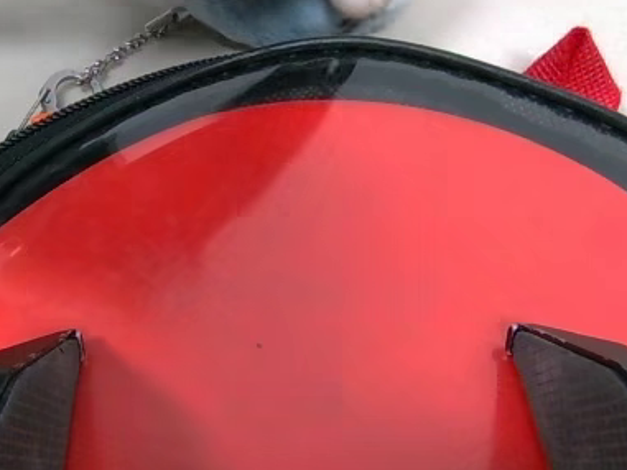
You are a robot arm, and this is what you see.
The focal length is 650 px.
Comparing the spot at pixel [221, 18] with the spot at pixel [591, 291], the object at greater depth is the spot at pixel [221, 18].
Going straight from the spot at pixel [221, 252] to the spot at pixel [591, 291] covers 6.2 cm.
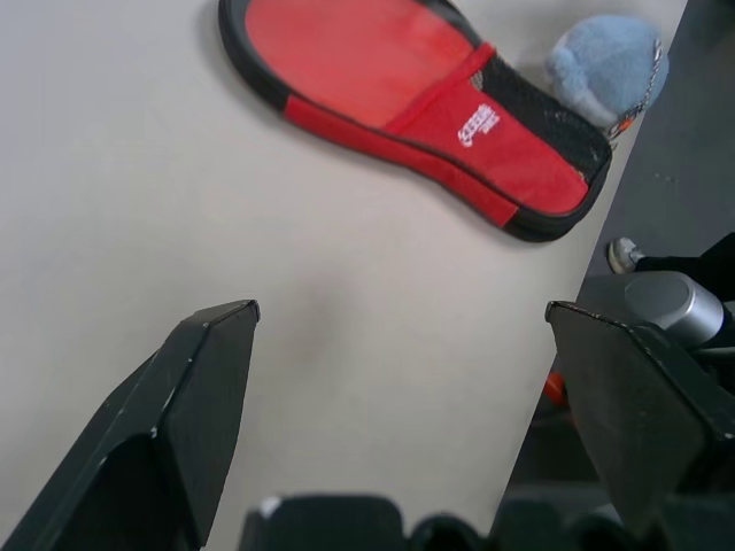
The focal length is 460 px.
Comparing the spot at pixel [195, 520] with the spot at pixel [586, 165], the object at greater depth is the spot at pixel [586, 165].
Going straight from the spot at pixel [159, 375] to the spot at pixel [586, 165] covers 27.2 cm.
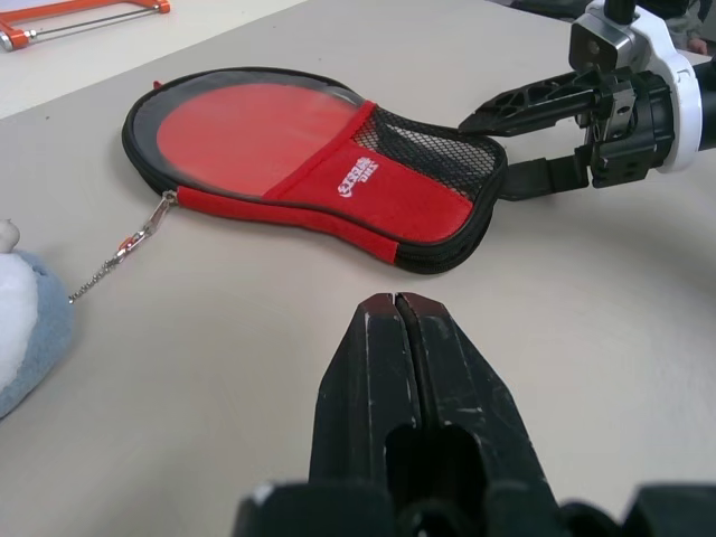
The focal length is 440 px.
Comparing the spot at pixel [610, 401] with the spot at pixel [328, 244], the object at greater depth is the spot at pixel [328, 244].
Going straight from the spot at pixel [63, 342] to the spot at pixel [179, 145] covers 16.3 cm.
